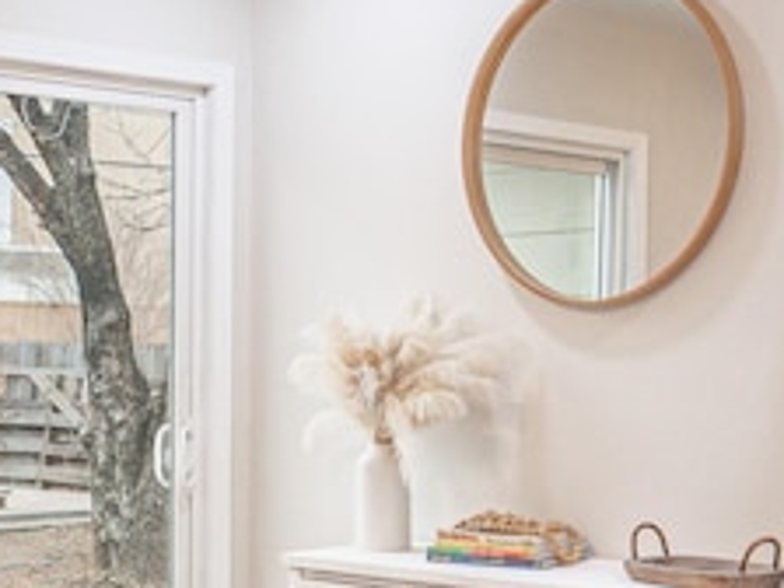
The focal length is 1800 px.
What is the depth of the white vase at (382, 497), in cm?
413.3
